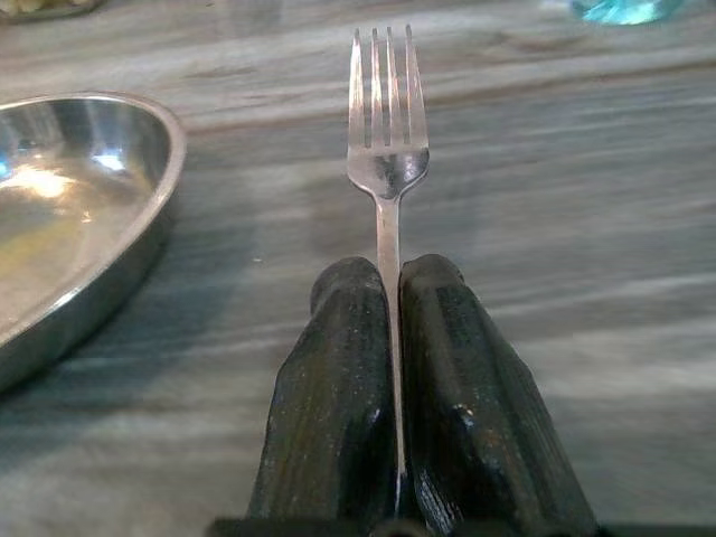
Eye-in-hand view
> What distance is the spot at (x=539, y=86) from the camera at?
Close to 0.191 metres.
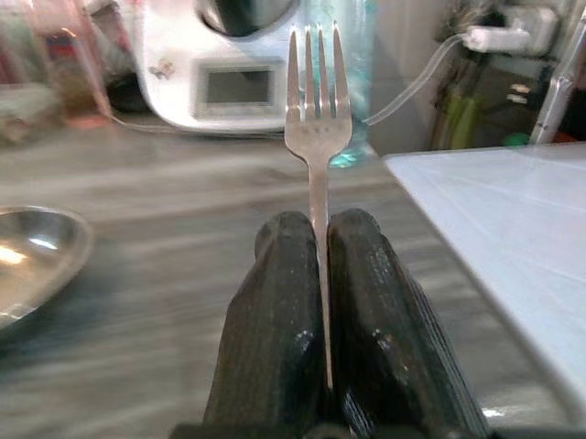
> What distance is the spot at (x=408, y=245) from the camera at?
Close to 0.308 metres.
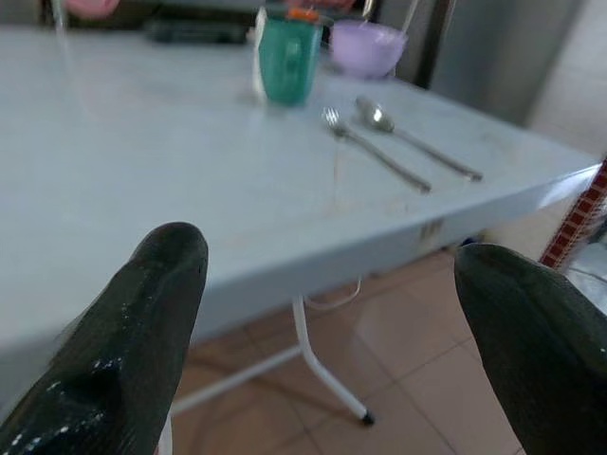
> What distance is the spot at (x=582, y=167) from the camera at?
Close to 0.479 metres.
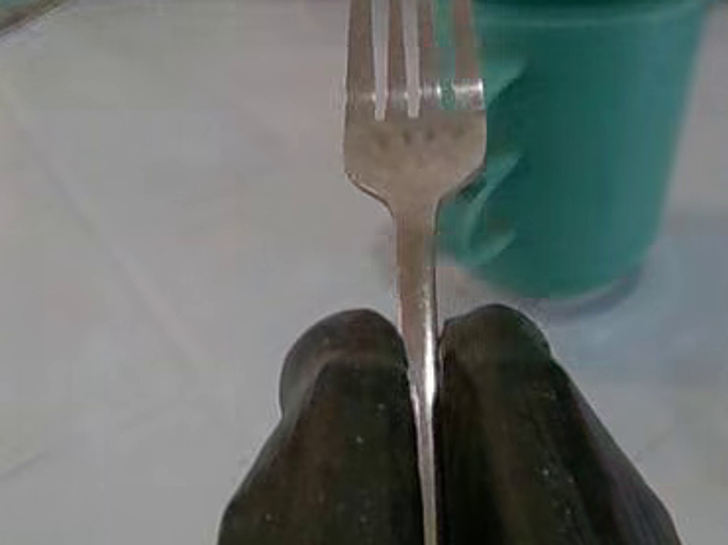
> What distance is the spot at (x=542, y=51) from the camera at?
Close to 0.185 metres.
